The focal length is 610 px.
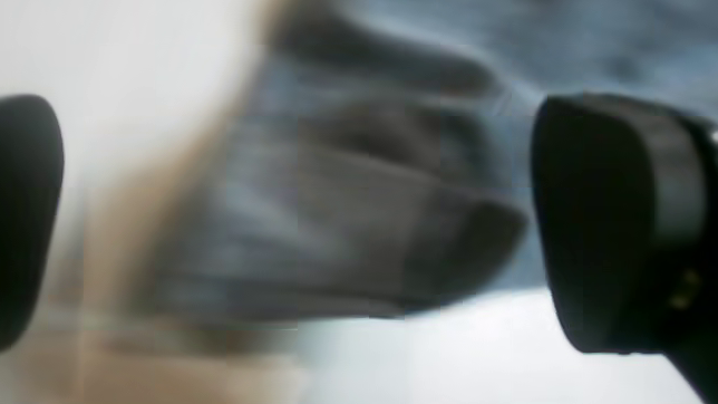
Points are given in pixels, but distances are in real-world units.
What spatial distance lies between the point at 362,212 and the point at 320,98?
30 millimetres

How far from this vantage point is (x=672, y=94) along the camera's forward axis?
0.157 m

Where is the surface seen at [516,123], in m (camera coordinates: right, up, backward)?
(0.034, 0.017, -0.133)

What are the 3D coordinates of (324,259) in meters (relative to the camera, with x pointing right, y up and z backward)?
(-0.008, -0.013, -0.142)

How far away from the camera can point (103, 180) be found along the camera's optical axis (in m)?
0.132

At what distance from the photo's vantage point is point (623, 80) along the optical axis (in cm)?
15.4

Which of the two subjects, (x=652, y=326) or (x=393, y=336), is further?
(x=393, y=336)

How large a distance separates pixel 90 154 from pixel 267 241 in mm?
44

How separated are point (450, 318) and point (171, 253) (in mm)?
69

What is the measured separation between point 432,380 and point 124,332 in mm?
73

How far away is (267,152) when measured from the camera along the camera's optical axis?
0.468 ft

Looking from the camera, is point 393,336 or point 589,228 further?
point 393,336

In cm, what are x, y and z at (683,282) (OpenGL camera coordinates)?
(3.6, -0.9, -7.1)

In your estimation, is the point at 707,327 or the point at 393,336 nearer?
the point at 707,327

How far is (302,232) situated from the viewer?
0.465 ft

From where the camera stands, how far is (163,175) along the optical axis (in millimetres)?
136

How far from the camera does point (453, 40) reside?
13.8 cm

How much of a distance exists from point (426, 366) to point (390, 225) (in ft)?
0.115

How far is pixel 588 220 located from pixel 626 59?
91mm

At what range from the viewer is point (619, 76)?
0.503 ft

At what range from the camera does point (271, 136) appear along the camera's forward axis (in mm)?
144
